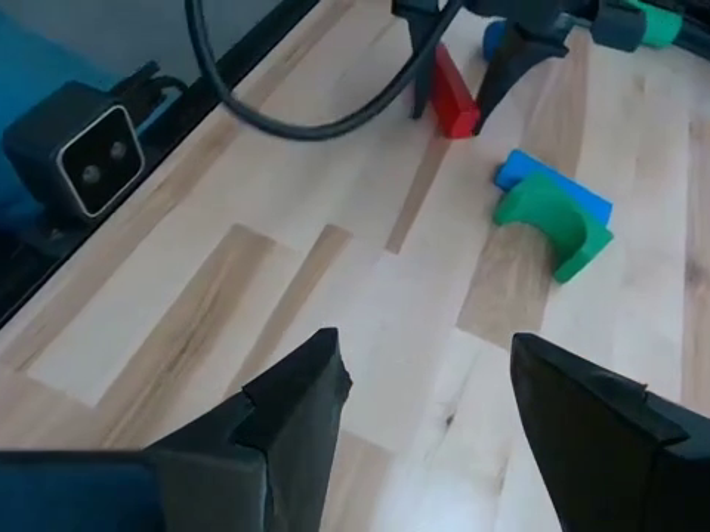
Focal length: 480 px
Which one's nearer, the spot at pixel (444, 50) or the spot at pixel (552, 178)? the spot at pixel (552, 178)
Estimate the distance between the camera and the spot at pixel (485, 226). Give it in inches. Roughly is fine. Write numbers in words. twelve inches
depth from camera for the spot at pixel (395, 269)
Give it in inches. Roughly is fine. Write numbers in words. ten inches
